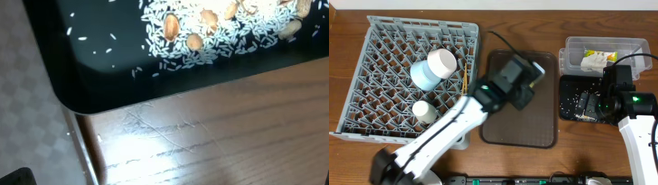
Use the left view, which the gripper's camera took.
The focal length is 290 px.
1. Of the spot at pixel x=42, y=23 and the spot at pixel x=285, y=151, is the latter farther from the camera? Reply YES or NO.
YES
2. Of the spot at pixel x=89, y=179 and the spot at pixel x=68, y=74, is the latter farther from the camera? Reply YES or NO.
NO
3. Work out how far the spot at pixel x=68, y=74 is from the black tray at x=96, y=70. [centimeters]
2.4 cm
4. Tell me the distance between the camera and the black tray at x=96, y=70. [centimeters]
25.1 cm
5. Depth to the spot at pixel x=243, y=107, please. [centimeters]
26.2 cm
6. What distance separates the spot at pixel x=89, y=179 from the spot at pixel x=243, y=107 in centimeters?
15.6 cm
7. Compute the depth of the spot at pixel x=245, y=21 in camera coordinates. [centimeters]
23.9 cm
